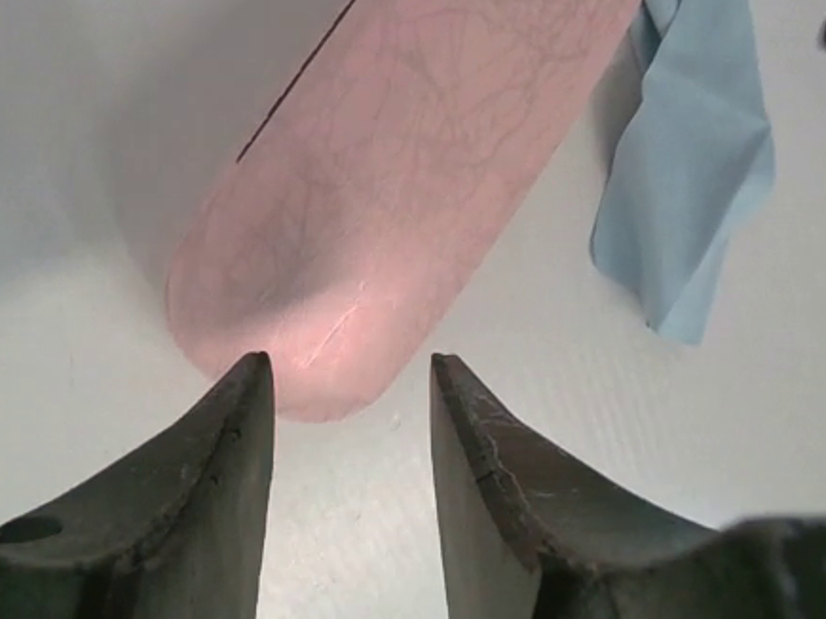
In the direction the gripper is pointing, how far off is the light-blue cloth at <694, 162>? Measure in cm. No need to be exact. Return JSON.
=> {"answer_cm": 9}
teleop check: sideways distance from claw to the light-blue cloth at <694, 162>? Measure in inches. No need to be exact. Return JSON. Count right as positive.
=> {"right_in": 4}
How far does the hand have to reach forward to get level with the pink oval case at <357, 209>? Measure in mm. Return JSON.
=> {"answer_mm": 39}
